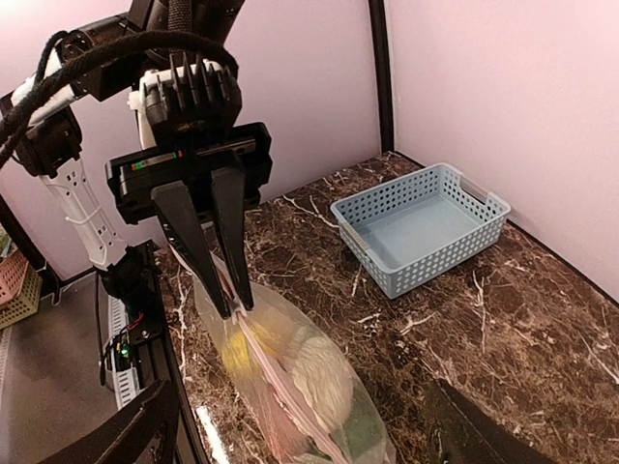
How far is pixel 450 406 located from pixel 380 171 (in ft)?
2.665

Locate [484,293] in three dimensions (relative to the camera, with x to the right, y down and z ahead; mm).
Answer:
(317, 105, 506)

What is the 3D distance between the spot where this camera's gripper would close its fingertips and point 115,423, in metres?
0.055

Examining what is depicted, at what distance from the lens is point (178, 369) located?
496 mm

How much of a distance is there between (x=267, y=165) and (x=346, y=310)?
384mm

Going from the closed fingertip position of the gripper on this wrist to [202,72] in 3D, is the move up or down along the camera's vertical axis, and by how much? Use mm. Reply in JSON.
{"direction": "up", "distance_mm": 107}

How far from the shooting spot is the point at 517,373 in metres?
0.385

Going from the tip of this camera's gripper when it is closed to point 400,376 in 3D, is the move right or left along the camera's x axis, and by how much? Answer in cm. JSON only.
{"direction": "right", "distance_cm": 14.4}

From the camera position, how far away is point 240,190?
0.585ft

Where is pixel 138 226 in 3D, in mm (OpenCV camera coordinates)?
(-401, -15, 757)

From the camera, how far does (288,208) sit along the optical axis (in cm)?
78.6

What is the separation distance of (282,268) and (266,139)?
45.9cm

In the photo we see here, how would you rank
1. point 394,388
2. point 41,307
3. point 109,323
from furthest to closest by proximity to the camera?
point 41,307, point 109,323, point 394,388

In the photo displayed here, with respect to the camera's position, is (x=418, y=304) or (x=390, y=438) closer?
(x=390, y=438)

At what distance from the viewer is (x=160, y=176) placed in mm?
167

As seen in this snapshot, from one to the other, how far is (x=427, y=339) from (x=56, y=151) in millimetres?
612

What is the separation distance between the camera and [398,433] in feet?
1.207

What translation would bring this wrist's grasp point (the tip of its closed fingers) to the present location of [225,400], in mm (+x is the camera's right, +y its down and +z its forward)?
(-112, 199, 351)

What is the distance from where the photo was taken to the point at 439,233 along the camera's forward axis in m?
0.626

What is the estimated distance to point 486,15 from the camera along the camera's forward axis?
1.545 ft

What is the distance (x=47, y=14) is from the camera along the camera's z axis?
16.53 inches

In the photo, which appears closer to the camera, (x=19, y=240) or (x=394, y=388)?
(x=394, y=388)

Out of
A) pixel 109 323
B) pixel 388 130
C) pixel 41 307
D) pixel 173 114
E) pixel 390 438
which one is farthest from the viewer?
pixel 388 130

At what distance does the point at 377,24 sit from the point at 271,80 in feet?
1.070

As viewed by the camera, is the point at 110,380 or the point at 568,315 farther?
the point at 110,380

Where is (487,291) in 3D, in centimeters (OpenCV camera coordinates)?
(32.5, 10.2, 50.6)

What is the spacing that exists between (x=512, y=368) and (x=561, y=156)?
15.07 inches
